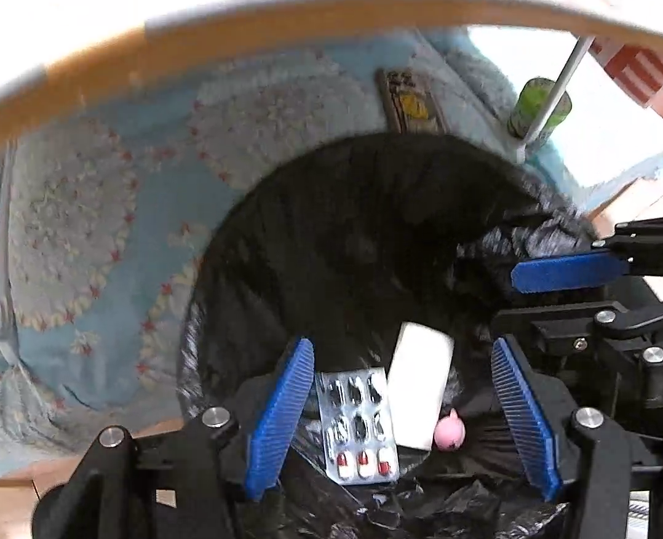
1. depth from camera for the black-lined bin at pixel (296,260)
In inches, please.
8.4 inches
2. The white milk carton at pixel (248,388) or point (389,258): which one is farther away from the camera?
White milk carton not visible
